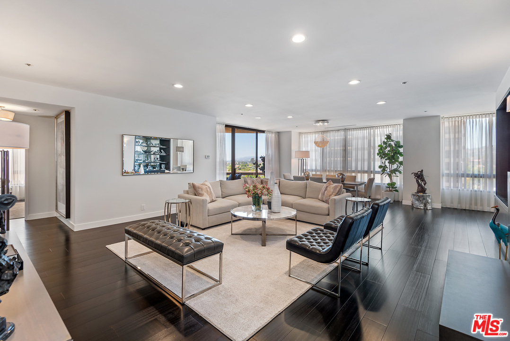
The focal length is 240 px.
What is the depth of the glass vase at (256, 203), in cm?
421.5
